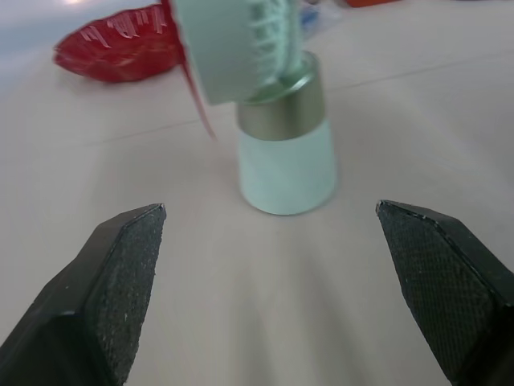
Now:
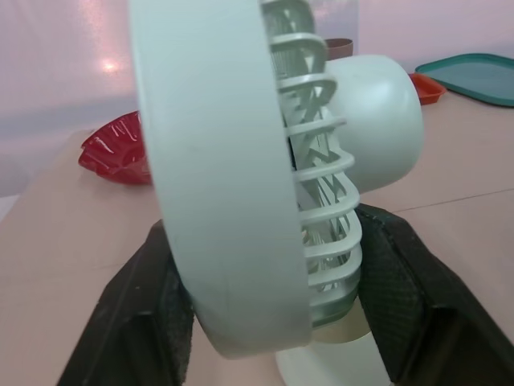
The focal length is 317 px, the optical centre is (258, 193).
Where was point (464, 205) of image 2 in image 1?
[403, 80]
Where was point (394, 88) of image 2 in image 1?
out of view
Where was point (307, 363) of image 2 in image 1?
[256, 167]
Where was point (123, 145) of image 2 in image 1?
[96, 51]
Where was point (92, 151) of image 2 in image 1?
[66, 53]
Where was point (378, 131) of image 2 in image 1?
out of view
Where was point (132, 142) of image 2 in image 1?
[104, 49]
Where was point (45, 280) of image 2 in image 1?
[38, 156]
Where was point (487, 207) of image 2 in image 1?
[421, 81]
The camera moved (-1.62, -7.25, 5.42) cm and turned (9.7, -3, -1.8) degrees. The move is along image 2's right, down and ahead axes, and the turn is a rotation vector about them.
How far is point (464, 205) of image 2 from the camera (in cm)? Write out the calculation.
Match in image 1: (403, 80)
Lens distortion: small
With the camera's turn undone = (403, 80) rotated by (-9.7, 3, 1.8) degrees = (419, 140)
Parallax in y = 140 - 205 = -65 px
Pixels from centre = 140 - 193 = -53 px
Depth = (focal length * move down - pixels from centre * move ahead) / parallax = (317 * (-7.25) - (-53) * 5.42) / (-65) = (-2298.25 - (-287.26)) / (-65) = -2010.99 / (-65) = 30.9 cm
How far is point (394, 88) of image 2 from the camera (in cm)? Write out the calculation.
Match in image 1: out of view, so can't triangulate
Depth by eye: about 9.7 cm
